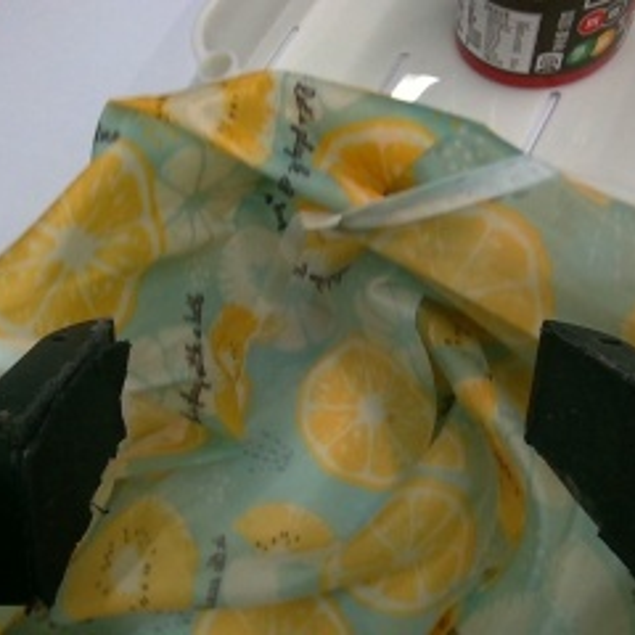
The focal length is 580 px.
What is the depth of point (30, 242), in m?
0.127
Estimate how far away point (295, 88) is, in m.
0.150
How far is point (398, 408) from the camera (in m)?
0.186
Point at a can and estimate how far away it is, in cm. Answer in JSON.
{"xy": [533, 43], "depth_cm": 20.2}
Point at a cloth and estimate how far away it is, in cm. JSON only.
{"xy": [332, 498], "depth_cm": 18.6}
